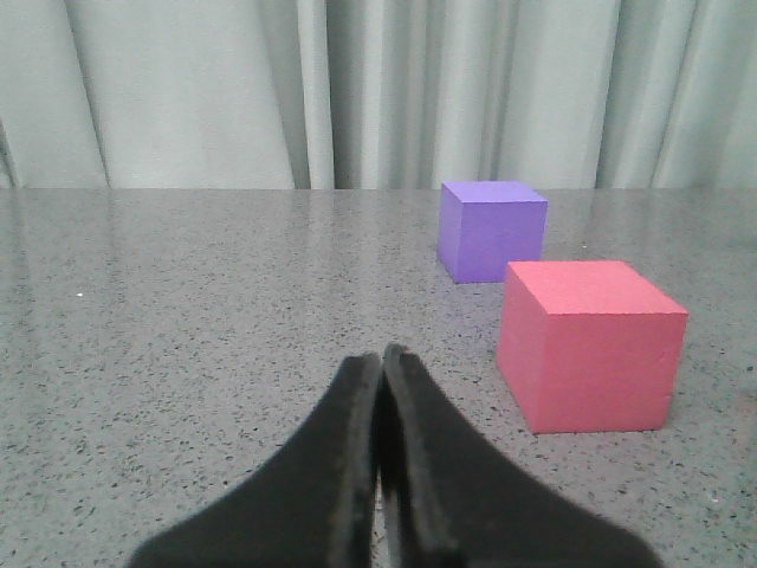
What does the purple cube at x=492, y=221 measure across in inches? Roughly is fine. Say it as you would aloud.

Three inches.

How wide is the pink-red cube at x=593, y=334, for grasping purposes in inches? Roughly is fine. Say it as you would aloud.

Three inches.

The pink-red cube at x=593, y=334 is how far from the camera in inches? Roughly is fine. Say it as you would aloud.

Nine inches.

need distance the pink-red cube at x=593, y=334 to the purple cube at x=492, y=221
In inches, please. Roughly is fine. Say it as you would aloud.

Seven inches.

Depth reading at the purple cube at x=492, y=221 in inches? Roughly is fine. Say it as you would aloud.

Sixteen inches.

